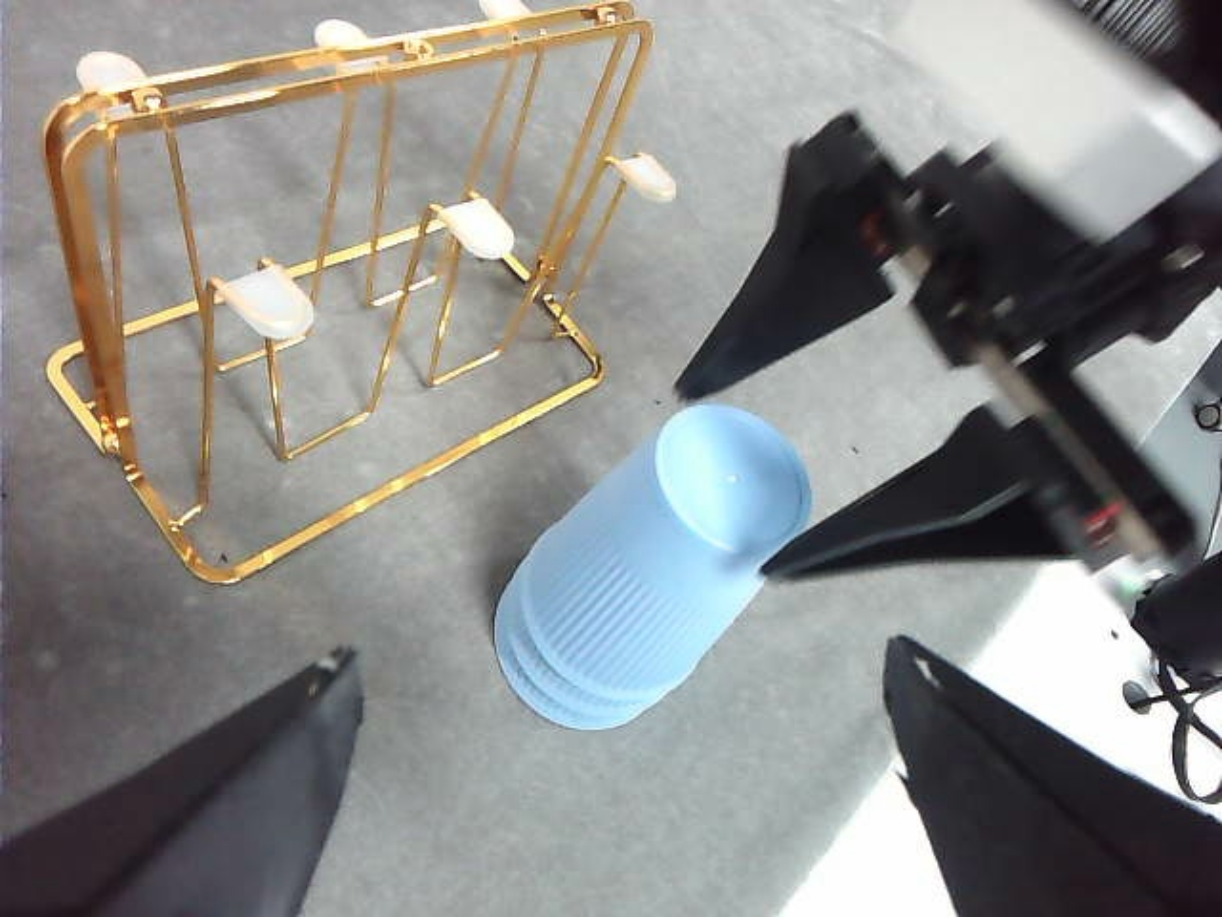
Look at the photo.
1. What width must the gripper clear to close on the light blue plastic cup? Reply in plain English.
Around 68 mm, I'd say.
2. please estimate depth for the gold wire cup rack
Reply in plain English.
Maybe 252 mm.
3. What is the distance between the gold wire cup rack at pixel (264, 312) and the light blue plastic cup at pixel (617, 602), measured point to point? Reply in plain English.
roughly 141 mm
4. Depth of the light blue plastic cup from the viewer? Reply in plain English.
Its depth is about 289 mm.
